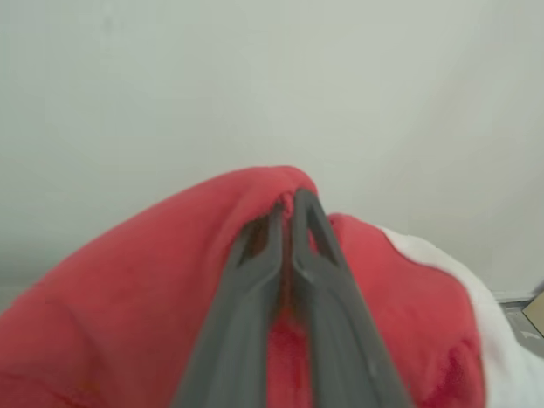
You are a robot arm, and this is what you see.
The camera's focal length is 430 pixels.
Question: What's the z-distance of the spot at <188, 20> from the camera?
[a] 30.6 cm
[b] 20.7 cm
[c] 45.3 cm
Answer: [c]

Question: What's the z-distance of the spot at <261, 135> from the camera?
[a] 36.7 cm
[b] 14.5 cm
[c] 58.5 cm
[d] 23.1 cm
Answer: [c]

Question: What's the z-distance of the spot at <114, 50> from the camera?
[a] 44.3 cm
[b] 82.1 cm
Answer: [a]

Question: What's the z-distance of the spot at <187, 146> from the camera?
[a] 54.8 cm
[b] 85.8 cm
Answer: [a]

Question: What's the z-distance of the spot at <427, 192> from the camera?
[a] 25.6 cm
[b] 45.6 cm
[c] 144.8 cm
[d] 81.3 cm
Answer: [d]

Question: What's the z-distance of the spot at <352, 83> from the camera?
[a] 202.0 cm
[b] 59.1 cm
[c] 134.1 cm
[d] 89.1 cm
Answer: [b]

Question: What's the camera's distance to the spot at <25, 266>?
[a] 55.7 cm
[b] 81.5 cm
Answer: [a]

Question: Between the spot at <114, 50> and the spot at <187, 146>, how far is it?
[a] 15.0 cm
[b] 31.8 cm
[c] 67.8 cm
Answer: [a]

